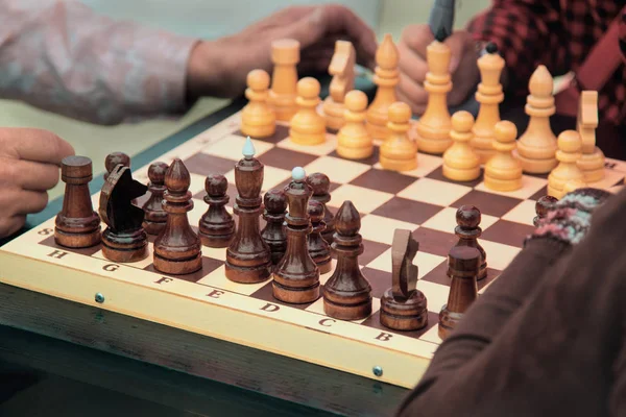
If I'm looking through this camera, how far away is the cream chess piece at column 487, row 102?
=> ~131.3 cm
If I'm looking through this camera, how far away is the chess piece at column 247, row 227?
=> ~106.9 cm
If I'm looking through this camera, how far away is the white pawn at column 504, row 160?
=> ~124.9 cm
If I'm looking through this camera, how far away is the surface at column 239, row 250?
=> ~106.6 cm
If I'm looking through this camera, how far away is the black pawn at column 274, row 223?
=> ~109.8 cm
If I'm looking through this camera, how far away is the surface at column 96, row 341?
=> ~102.3 cm
